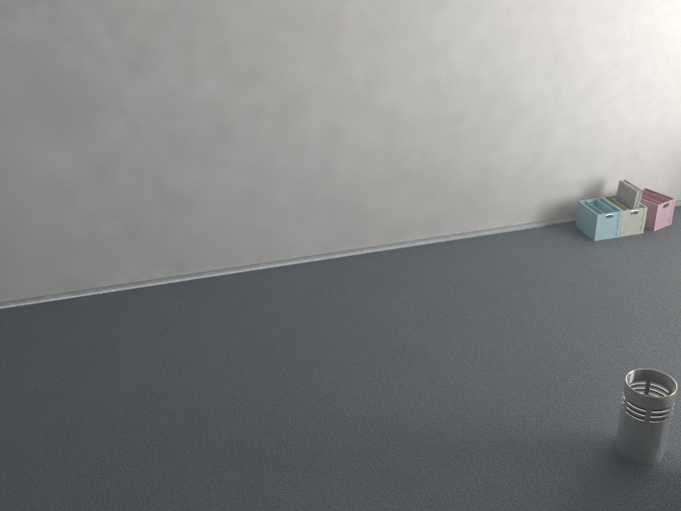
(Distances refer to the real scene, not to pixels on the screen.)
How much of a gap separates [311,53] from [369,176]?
0.89 meters

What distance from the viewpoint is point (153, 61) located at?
4.62 m

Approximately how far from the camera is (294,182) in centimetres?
518

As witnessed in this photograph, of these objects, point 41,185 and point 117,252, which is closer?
point 41,185

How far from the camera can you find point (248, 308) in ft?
16.1

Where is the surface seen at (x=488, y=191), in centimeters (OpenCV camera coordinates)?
(100, -43, 559)

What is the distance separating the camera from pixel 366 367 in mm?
4333

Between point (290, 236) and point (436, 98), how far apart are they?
1270mm

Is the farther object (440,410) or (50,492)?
(440,410)

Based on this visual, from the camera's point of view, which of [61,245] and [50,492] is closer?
[50,492]

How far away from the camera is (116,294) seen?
510 centimetres

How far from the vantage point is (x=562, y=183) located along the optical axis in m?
5.72

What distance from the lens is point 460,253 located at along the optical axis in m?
5.46

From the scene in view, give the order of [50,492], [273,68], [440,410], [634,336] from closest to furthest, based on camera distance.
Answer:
[50,492] → [440,410] → [634,336] → [273,68]

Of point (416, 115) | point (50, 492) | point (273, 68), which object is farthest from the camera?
point (416, 115)

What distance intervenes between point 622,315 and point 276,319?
1976 millimetres

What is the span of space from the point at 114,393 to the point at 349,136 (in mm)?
2111

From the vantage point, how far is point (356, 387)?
13.7 ft

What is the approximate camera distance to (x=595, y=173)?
5.76m

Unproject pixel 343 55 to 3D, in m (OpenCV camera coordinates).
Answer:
(0.02, -1.18, 4.91)

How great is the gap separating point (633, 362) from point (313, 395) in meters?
1.67

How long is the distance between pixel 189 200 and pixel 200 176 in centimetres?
17

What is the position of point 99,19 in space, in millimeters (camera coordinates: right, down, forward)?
(-1305, -1277, 4449)
